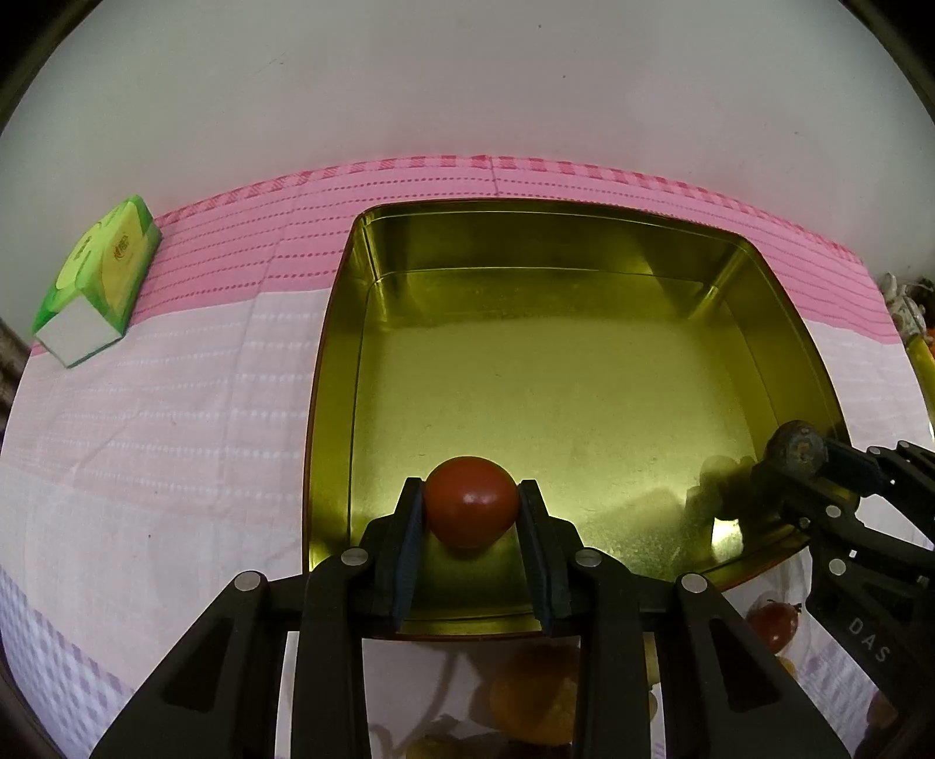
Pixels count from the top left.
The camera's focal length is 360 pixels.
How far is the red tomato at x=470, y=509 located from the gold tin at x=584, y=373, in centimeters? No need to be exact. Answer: 10
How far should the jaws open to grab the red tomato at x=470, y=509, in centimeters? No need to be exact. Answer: 3
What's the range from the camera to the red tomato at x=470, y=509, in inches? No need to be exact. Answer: 4
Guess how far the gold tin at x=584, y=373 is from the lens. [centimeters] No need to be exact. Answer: 17
